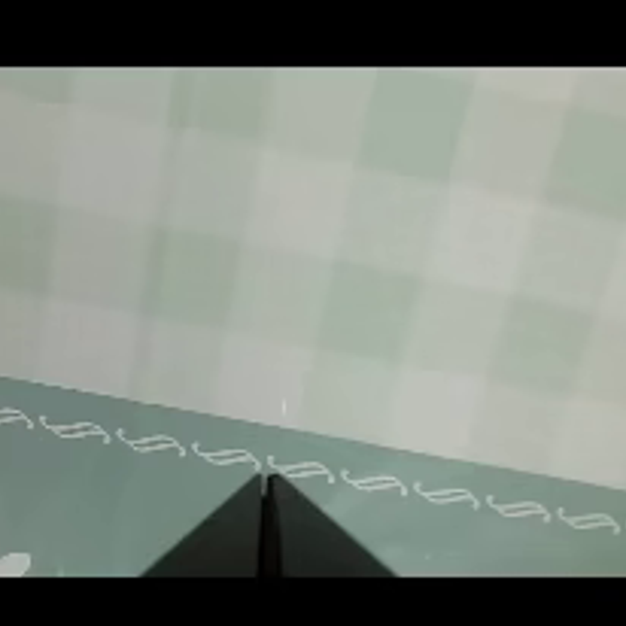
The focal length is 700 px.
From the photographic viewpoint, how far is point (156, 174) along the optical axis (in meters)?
0.30

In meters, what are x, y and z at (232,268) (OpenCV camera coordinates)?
(-0.036, -0.020, 0.313)

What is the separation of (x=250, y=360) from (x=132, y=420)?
0.211 ft

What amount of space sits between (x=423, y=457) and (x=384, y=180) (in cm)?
13.4

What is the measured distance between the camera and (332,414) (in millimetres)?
333

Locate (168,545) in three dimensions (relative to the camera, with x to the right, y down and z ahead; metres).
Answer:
(-0.072, 0.117, 0.340)

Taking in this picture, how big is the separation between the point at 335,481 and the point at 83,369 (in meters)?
0.13

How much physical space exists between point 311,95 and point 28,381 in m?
0.18

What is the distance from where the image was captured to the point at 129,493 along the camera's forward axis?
1.089 ft

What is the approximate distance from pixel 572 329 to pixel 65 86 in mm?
248

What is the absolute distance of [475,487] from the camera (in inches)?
13.70

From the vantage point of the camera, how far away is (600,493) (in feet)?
1.16

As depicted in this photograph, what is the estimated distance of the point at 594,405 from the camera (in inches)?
13.47

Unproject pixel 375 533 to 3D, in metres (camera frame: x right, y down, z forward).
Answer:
(0.032, 0.112, 0.349)

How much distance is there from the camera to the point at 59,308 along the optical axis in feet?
1.01

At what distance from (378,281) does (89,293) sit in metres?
0.13

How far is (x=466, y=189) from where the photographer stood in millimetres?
313

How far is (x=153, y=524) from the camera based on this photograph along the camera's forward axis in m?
0.34
